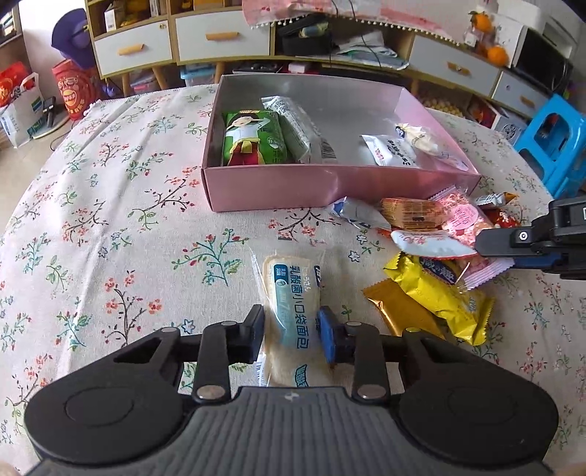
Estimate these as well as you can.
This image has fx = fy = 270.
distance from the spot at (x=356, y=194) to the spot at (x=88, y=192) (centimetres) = 21
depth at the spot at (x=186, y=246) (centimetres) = 15
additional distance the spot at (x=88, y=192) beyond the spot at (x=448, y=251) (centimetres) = 5
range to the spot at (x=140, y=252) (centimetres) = 15
